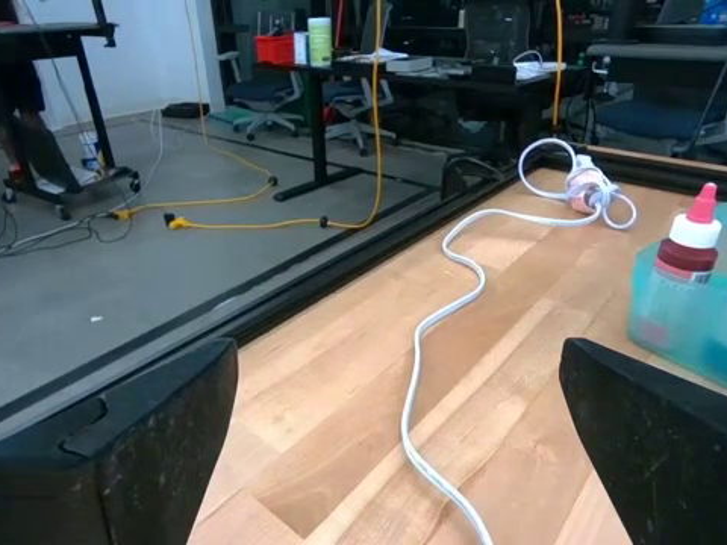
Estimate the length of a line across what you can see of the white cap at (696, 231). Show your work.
Real size ≈ 3.0 cm
Edges: (671, 227), (718, 236)
Size in the image = √((718 − 671)² + (236 − 227)²) = 48 px
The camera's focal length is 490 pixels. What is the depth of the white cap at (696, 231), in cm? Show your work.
Distance = focal length × real size / size in the image = 490 × 3.0 / 48 = 30.6 cm
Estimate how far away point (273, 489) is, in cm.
26.9
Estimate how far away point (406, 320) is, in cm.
40.7
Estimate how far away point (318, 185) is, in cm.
307.9
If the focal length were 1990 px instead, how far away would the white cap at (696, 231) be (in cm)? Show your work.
Distance = focal length × real size / size in the image = 1990 × 3.0 / 48 = 124.4 cm
